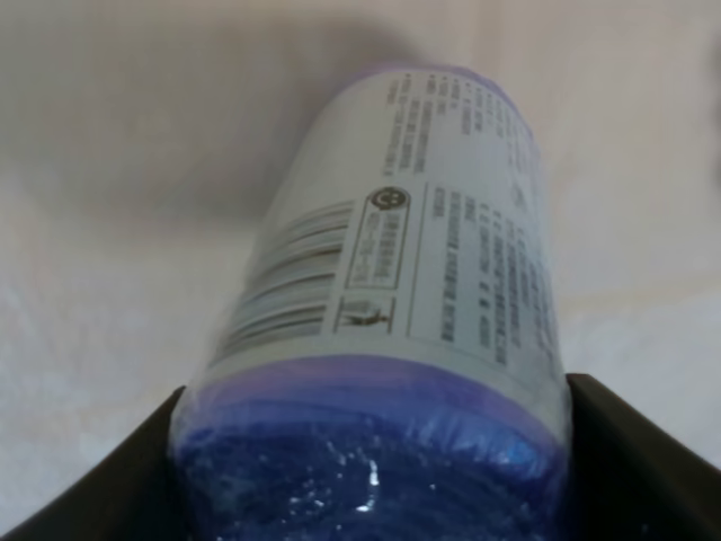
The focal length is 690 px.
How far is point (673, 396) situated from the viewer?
0.830 feet

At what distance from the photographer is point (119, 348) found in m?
0.238

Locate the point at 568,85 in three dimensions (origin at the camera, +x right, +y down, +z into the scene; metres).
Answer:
(0.059, -0.054, 0.199)

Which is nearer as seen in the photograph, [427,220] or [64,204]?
[427,220]

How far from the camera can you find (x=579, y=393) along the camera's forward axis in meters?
0.091

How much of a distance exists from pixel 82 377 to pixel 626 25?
208 millimetres

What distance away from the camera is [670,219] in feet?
0.718

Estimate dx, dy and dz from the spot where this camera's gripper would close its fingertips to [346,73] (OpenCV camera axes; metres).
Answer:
(-0.009, -0.084, 0.076)

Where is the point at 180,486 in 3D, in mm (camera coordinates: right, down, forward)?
(-21, 25, 80)

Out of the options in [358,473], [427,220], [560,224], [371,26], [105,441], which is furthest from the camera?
[105,441]

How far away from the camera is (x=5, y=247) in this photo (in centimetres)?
21.9

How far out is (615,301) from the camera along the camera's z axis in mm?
233

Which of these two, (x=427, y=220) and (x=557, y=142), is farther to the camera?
(x=557, y=142)

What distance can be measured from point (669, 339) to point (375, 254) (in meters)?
0.187

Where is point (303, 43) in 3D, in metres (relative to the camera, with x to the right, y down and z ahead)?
(-0.017, -0.063, 0.192)

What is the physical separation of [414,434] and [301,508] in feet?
0.055

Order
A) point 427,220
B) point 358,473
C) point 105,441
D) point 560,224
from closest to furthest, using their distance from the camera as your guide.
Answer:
point 358,473 → point 427,220 → point 560,224 → point 105,441

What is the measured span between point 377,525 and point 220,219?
15.3 centimetres

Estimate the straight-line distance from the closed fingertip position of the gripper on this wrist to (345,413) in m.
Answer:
0.052

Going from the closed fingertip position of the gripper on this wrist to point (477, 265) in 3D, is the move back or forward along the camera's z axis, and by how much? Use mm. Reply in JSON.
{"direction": "back", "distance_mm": 30}

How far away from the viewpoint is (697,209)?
0.713 ft

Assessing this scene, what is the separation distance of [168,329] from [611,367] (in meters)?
0.156

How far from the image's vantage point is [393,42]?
7.57 inches

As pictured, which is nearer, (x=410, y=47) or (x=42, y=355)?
(x=410, y=47)

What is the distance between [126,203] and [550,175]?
13.0cm

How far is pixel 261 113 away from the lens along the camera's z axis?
0.657 feet

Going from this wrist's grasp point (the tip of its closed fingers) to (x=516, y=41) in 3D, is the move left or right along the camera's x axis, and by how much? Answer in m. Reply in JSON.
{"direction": "right", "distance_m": 0.039}
